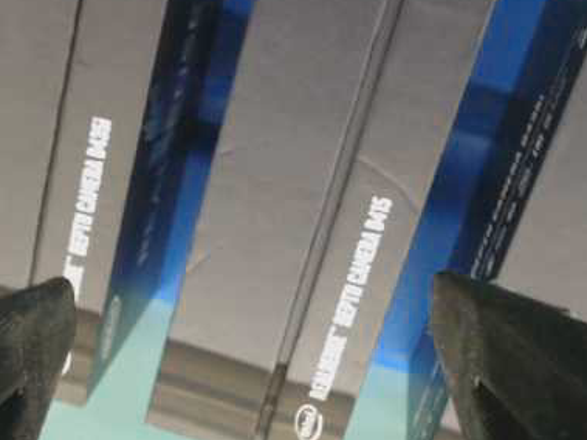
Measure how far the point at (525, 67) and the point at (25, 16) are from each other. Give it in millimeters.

around 156 millimeters

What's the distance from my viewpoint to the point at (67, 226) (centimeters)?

around 26.6 centimeters

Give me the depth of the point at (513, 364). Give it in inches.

around 4.9 inches

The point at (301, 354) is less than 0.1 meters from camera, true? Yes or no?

no

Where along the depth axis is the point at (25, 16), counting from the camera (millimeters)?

around 250 millimeters

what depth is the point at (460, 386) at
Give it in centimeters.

around 14.6 centimeters

